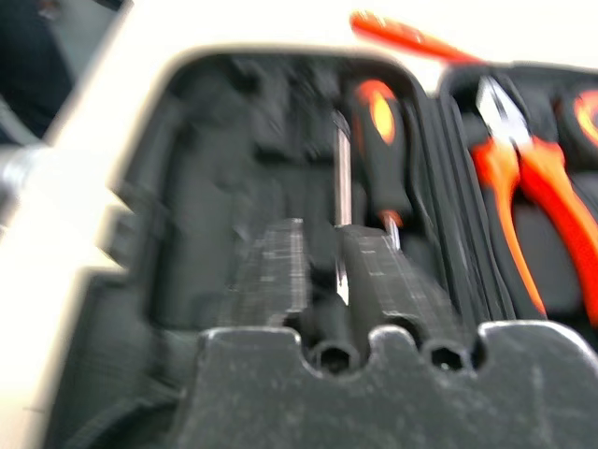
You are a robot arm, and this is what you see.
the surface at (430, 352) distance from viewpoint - 6.0 centimeters.
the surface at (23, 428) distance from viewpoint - 13.4 centimeters.
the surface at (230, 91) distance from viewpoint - 21.0 centimeters.
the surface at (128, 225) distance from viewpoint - 14.8 centimeters.
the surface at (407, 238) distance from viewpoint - 15.9 centimeters.
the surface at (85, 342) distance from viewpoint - 12.7 centimeters.
